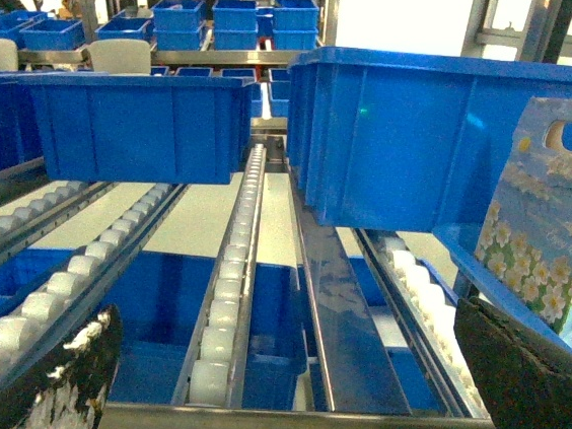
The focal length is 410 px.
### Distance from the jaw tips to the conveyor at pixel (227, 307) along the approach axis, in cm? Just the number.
16.8

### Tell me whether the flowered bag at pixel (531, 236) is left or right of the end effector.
right

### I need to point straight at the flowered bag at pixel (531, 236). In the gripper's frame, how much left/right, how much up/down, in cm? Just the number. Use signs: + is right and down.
(18.6, 8.2)

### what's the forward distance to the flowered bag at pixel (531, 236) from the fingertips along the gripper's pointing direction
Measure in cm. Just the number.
16.4

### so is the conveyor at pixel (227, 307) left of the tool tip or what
yes

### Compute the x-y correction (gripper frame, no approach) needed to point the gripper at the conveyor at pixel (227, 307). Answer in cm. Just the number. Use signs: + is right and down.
(-2.9, 15.0)

